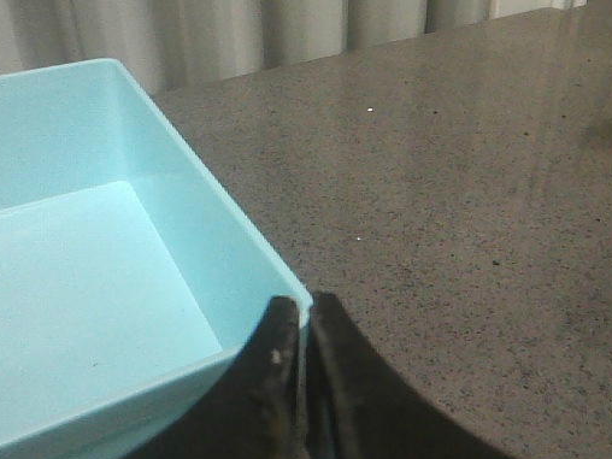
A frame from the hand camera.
Operator: Relative to the camera, is the spot at pixel (351, 180) farther off than the spot at pixel (176, 117)? True or false?
Robot: False.
Operator: What distance separates the spot at pixel (204, 218) from the camera?
Robot: 28.1 centimetres.
Operator: What depth does the camera see the spot at pixel (183, 152) at?
Robot: 28.5 centimetres.
